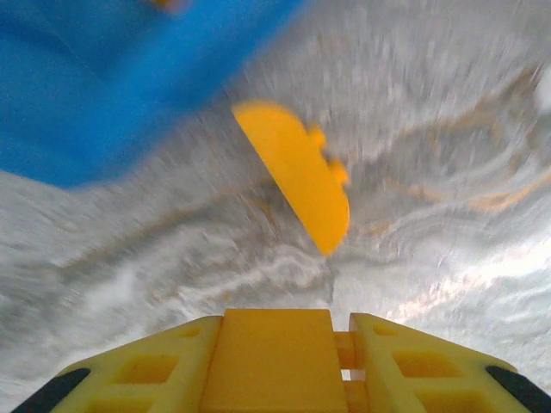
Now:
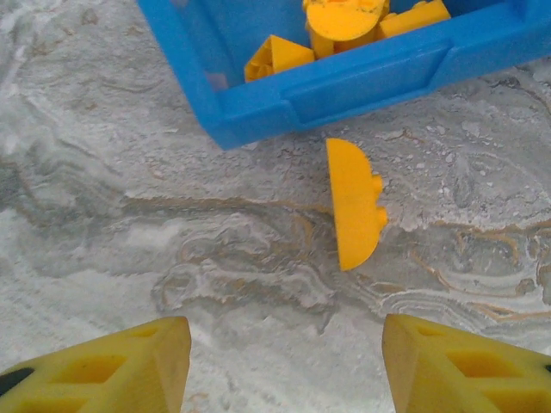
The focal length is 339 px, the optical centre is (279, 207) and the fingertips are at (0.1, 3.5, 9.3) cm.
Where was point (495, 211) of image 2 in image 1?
[461, 86]
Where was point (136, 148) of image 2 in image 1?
[28, 209]
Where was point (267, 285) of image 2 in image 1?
[254, 283]
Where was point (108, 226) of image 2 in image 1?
[61, 304]
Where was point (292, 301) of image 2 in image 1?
[288, 287]
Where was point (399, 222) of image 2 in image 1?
[359, 152]
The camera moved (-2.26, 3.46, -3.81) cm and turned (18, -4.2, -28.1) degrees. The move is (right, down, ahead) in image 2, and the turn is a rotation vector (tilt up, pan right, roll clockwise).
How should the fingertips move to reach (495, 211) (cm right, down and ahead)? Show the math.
Match in image 1: (461, 86)
Lens distortion: small
Corrected for the turn = (461, 86) rotated by (-18, 4.2, 28.1) degrees = (501, 297)
Parallax in y = 297 − 211 = 86 px
Pixels from centre = 297 − 207 = 90 px
Depth = (focal length × move down − pixels from centre × move ahead) ÷ parallax = (339 × 3.46 − 90 × (-3.81)) ÷ 86 = (1172.94 − (-342.9)) ÷ 86 = 1515.84 ÷ 86 = 17.6 cm
Right of the camera = (x − centre x) × depth ÷ focal length = (495 − 279) × 17.6 ÷ 339 = 11.2 cm
Down from the camera = (y − centre y) × depth ÷ focal length = (211 − 207) × 17.6 ÷ 339 = 0.2 cm
Offset = (right, down, depth) − fingertips = (11.2, 0.2, 17.6) − (0.1, 3.5, 9.3) = (11.1, -3.3, 8.3) cm
Between the fingers? no
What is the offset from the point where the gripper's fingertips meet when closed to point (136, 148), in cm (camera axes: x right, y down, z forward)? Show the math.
Match in image 1: (28, 209)
Lens distortion: small
Corrected for the turn = (28, 209) rotated by (-18, 4.2, 28.1) degrees = (67, 202)
Parallax in x = 67 − 136 = -69 px
Pixels from centre = 67 − 279 = -212 px
Depth = (focal length × move right − pixels from centre × move ahead) ÷ parallax = (339 × (-2.26) − (-212) × (-3.81)) ÷ (-69) = (-766.14 − 807.72) ÷ (-69) = -1573.86 ÷ (-69) = 22.8 cm
Right of the camera = (x − centre x) × depth ÷ focal length = (136 − 279) × 22.8 ÷ 339 = -9.6 cm
Down from the camera = (y − centre y) × depth ÷ focal length = (148 − 207) × 22.8 ÷ 339 = -4.0 cm
Offset = (right, down, depth) − fingertips = (-9.6, -4.0, 22.8) − (0.1, 3.5, 9.3) = (-9.7, -7.5, 13.5) cm
Between the fingers? no
